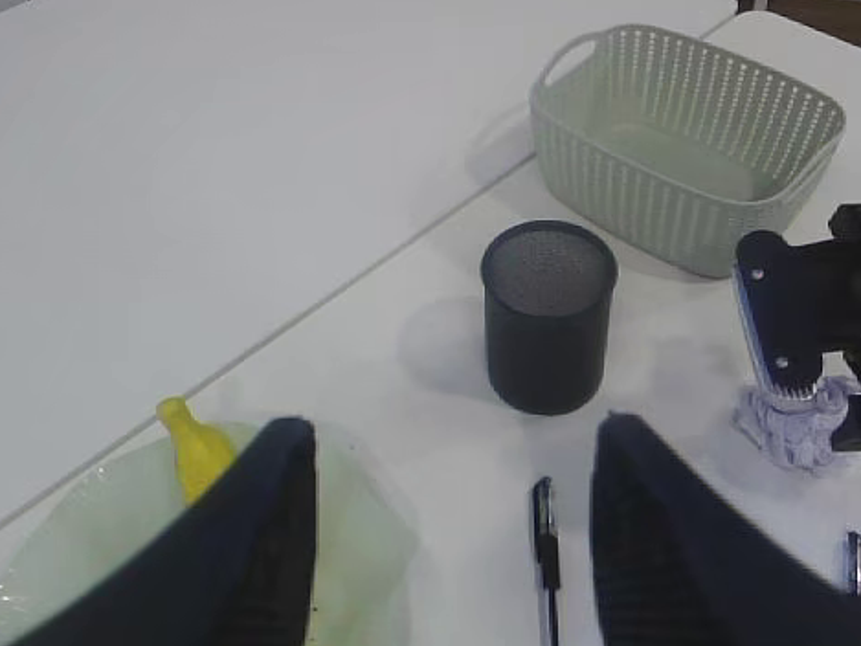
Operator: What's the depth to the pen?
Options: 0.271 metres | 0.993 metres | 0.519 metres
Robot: 0.519 metres
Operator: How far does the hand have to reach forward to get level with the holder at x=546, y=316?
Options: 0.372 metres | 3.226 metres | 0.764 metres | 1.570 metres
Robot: 0.372 metres
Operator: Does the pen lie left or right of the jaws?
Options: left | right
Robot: right
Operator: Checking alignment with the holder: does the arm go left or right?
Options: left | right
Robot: right
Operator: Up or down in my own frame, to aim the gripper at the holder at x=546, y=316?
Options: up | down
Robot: down
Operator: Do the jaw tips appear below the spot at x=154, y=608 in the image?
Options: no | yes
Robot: no
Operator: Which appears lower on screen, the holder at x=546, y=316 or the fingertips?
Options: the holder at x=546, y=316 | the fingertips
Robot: the fingertips
